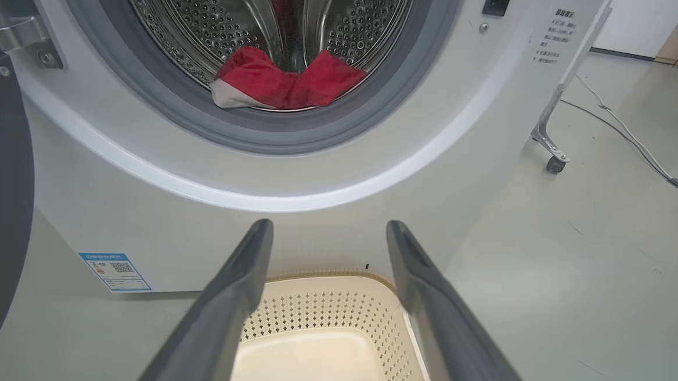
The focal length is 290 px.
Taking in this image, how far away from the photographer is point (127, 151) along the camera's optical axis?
0.960 ft

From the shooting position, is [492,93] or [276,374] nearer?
[492,93]

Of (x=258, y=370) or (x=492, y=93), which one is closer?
(x=492, y=93)

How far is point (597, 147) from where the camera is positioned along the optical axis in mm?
1045

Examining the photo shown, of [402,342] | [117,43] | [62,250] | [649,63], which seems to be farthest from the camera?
[649,63]

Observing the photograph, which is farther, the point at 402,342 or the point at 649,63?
the point at 649,63

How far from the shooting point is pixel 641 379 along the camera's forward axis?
44.1cm

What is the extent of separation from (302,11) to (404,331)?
509 mm

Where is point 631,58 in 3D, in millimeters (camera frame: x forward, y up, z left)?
(2295, 1121, -2497)

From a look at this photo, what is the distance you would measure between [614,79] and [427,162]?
2376 millimetres

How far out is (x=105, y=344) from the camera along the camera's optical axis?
1.299 feet

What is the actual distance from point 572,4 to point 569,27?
0.74 inches

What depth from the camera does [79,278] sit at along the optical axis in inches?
17.98

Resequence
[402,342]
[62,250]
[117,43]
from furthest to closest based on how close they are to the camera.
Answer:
1. [62,250]
2. [402,342]
3. [117,43]

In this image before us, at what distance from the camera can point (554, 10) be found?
0.733 feet

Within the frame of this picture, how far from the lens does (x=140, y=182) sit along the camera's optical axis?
30.3 centimetres

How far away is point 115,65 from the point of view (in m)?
0.24

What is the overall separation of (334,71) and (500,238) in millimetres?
548

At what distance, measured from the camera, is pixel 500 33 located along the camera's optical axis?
24.7 cm

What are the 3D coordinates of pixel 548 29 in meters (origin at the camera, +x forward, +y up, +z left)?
(0.234, 0.137, -0.178)

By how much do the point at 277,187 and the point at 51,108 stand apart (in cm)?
22.6

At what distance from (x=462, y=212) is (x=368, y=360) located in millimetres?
246

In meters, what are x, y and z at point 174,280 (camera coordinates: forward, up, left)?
(0.434, -0.138, 0.251)
